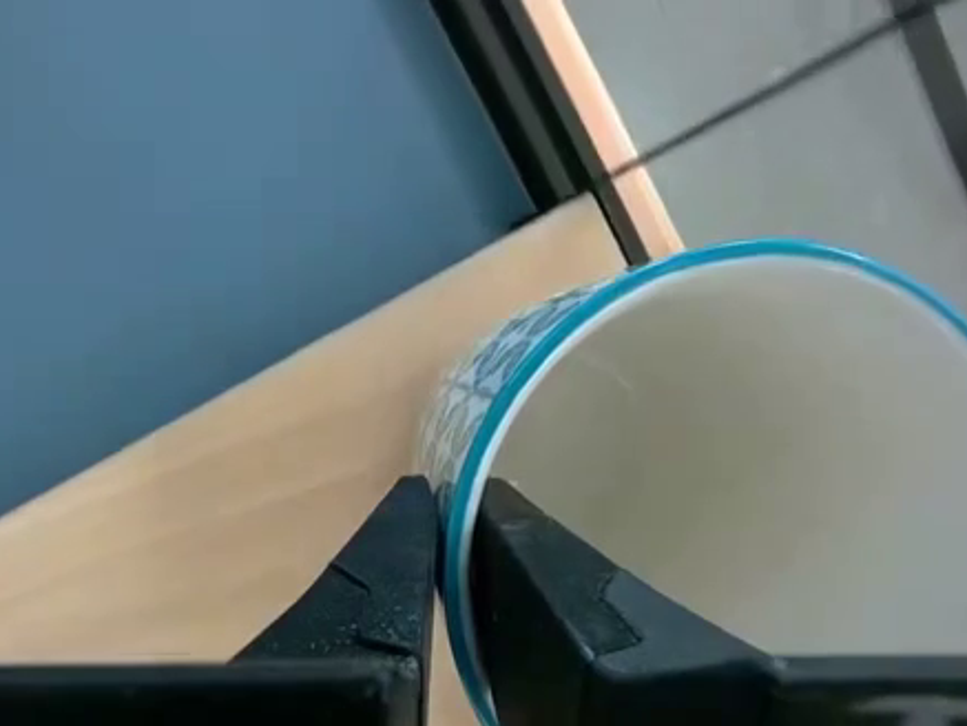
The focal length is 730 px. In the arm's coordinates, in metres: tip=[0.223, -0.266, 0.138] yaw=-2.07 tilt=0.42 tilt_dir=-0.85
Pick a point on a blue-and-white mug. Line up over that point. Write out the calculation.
Blue-and-white mug: at (749, 410)
Spot straight below the gripper: (383, 474)
Offset right in the image ≈ 0.068 m
Offset up in the image ≈ 0.018 m
Image right, in the arm's axes = (cos(yaw), sin(yaw)) = (cos(-2.07), sin(-2.07)) = (-0.479, -0.878)
Image up, in the arm's axes = (-sin(yaw), cos(yaw)) = (0.878, -0.479)
Move = offset right × image right + offset up × image up = 0.068 × (-0.479, -0.878) + 0.018 × (0.878, -0.479) = (-0.017, -0.068) m
Target = tip + move = (0.223, -0.266) + (-0.017, -0.068) = (0.206, -0.334) m
Length of the move = √((-0.017)² + (-0.068)²) = 0.070 m
Lined up before the move (within 0.02 m)? 0.070 ≥ 0.02, so no
